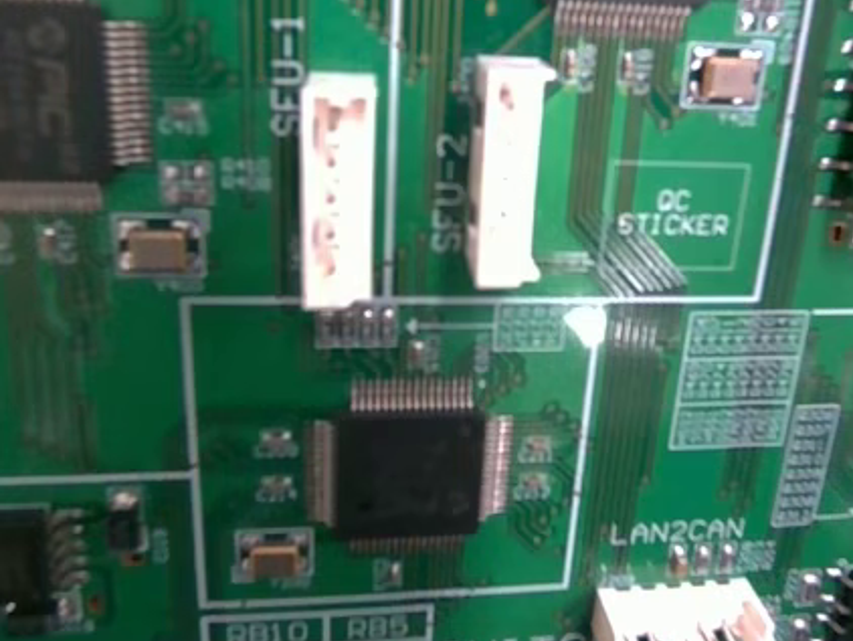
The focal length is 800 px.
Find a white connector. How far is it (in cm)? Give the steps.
Pixel: (688, 635)
Endpoints: (598, 640), (773, 627)
Apparent size = sqrt((773 - 598)**2 + (640 - 627)**2) = 175 px
True size ~ 1.3 cm
Distance = focal length * true size / apparent size = 800 * 1.3 / 175 = 5.9 cm
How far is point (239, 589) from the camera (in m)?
0.056
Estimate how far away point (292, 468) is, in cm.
5.4
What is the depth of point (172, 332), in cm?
4.9
